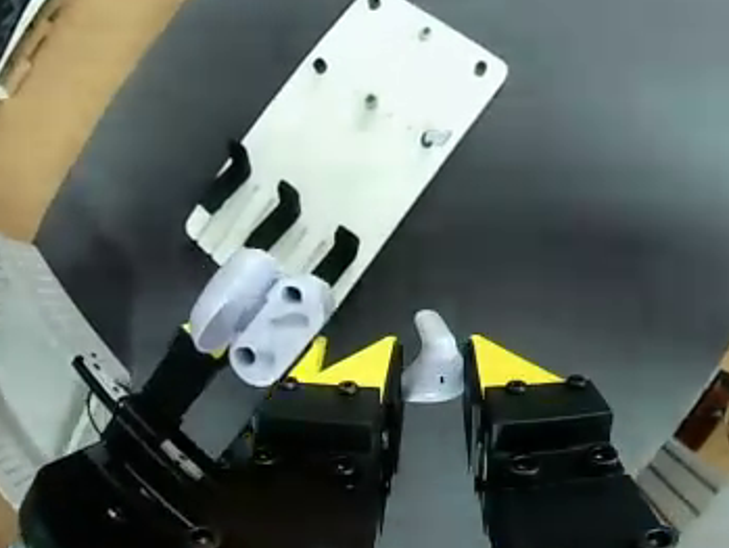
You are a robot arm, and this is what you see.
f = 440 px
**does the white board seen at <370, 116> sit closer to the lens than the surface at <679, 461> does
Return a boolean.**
True

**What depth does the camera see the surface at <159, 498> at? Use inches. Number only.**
6.9

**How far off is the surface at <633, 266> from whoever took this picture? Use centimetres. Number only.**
33.9

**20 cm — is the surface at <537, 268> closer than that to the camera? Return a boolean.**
False

